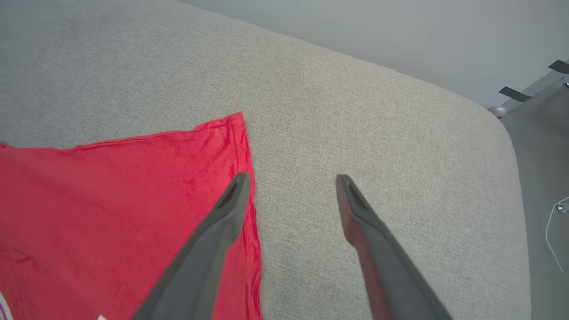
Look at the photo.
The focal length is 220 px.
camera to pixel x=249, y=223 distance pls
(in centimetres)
About 22.4 cm.

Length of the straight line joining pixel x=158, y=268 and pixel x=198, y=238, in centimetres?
About 18.7 cm.

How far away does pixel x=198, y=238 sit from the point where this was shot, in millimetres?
About 68 mm.

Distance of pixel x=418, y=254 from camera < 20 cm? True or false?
False.

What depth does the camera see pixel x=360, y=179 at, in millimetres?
About 265 mm.

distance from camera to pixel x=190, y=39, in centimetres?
About 33.1 cm.

